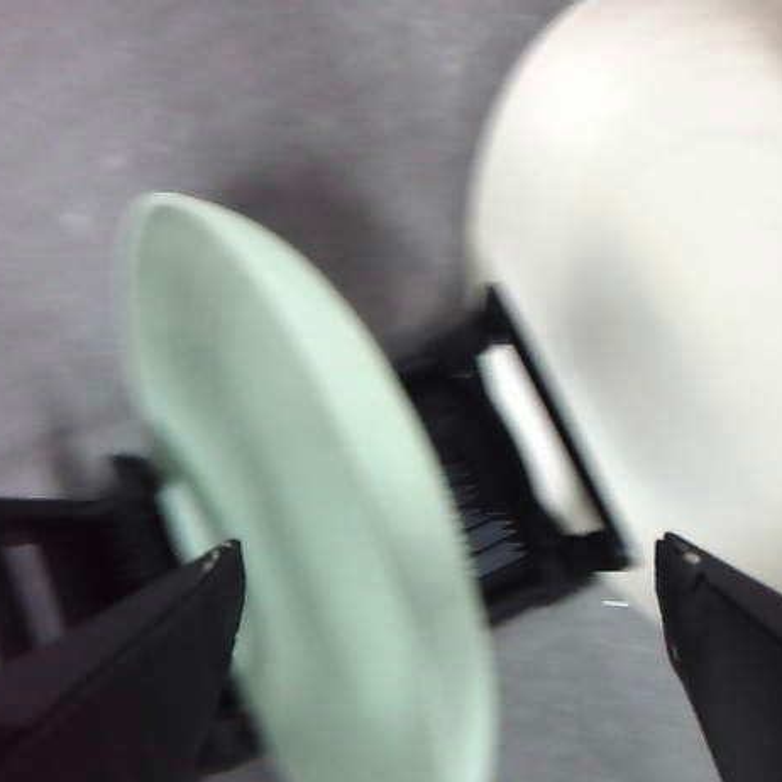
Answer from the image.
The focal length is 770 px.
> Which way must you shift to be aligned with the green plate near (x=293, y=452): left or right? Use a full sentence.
Compared with the jaws, the green plate is off to the left.
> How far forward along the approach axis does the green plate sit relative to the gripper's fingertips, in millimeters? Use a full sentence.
The forward distance from the fingertips along the gripper's axis to the green plate is 93 mm.
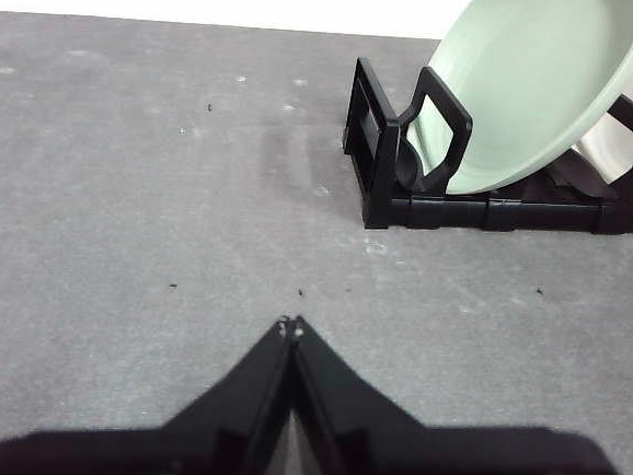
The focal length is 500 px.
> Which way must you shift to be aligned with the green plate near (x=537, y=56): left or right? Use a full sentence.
Compared with the jaws, the green plate is off to the right.
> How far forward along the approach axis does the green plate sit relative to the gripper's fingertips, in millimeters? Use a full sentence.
The forward distance from the fingertips along the gripper's axis to the green plate is 249 mm.
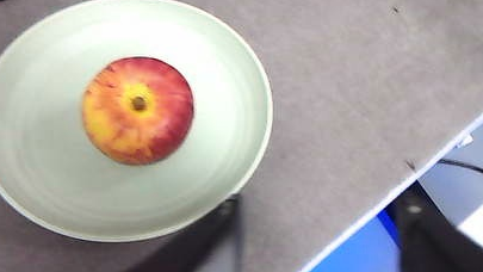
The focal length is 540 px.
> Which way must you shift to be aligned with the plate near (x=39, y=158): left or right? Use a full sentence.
Compared with the jaws, the plate near (x=39, y=158) is off to the left.
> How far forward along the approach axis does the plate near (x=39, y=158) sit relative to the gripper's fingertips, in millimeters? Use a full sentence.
The forward distance from the fingertips along the gripper's axis to the plate near (x=39, y=158) is 225 mm.
